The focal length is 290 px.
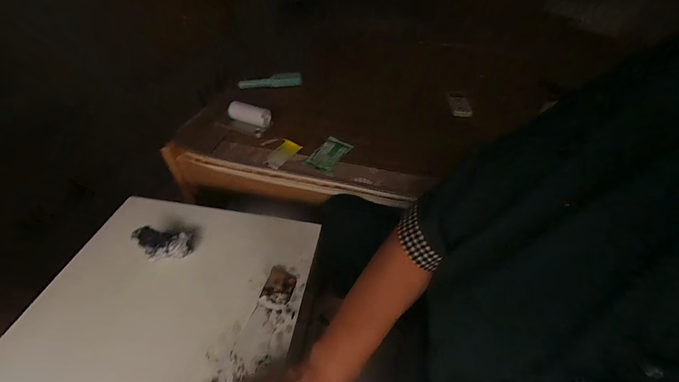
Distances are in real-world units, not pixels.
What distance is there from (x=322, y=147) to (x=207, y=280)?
37.4cm

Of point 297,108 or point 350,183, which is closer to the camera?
point 350,183

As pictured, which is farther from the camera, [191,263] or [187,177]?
[187,177]

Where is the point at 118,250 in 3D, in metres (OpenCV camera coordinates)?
(-0.368, 0.100, 0.487)

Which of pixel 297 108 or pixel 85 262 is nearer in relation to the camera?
pixel 85 262

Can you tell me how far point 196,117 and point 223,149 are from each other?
0.128 metres

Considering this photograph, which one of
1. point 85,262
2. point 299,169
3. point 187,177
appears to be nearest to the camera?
point 85,262

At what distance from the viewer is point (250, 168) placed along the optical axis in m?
0.657

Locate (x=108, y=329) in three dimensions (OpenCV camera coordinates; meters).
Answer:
(-0.338, 0.202, 0.427)

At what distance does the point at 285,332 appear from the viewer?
0.412 meters

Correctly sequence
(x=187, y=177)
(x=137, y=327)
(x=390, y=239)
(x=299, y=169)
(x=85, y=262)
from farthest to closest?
(x=187, y=177)
(x=299, y=169)
(x=85, y=262)
(x=137, y=327)
(x=390, y=239)

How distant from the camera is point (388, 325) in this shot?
329 millimetres

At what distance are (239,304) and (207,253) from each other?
117 mm

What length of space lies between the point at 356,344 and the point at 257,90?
77.9 cm

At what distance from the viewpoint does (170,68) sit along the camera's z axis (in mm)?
695

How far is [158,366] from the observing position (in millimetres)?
384

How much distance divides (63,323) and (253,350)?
0.288m

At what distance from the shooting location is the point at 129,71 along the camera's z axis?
0.652m

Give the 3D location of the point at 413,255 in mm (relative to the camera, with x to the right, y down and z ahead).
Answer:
(81, 71, 320)

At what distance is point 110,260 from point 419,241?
49.1cm

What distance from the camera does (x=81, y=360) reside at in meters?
0.401

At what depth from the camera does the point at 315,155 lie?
2.210ft

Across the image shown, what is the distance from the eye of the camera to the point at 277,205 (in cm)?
72.1
